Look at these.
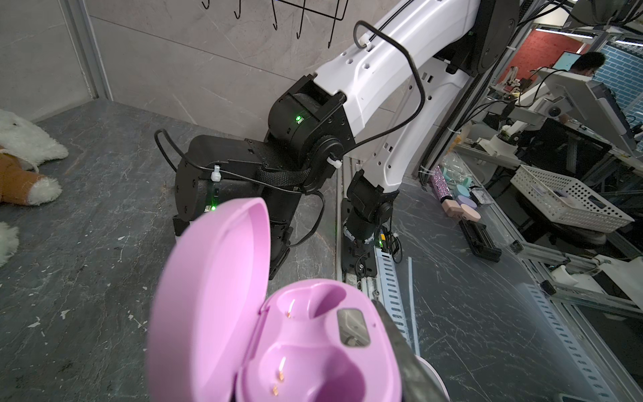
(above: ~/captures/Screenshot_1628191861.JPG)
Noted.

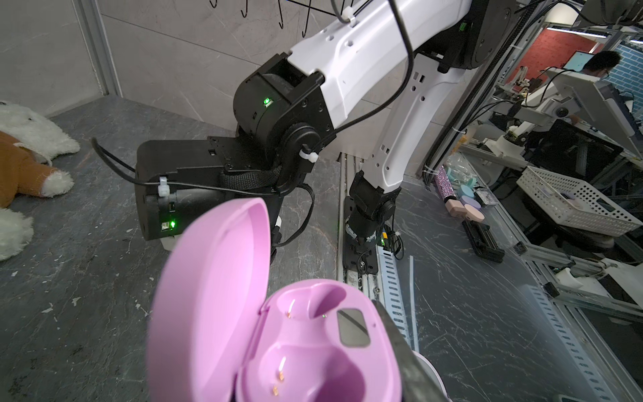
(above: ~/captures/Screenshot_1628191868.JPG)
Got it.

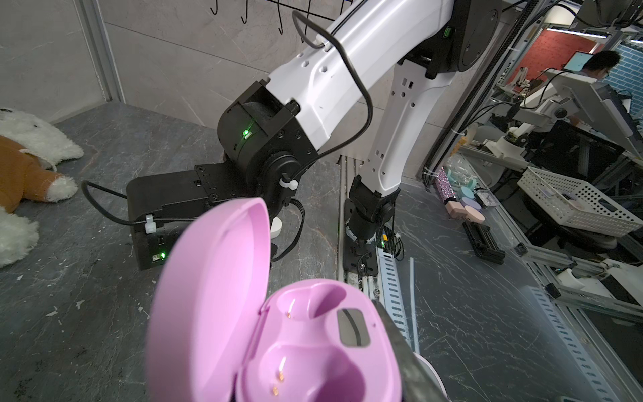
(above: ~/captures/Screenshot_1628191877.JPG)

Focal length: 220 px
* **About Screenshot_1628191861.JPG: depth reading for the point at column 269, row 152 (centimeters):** 23.3
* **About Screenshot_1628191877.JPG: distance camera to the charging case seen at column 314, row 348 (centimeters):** 5.9
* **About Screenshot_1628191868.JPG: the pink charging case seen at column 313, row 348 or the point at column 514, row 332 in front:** pink charging case seen at column 313, row 348
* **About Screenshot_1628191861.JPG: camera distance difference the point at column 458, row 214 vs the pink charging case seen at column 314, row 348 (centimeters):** 59.7
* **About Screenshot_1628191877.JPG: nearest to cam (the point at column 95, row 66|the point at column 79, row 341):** point at column 79, row 341
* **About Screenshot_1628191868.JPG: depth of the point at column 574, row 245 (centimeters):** 90.2
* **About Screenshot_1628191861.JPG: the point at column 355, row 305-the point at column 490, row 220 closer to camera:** point at column 355, row 305
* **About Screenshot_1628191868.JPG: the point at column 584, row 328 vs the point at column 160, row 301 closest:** point at column 160, row 301
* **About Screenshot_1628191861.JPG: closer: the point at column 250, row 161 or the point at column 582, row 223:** point at column 250, row 161
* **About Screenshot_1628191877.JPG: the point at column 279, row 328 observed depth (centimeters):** 6.3
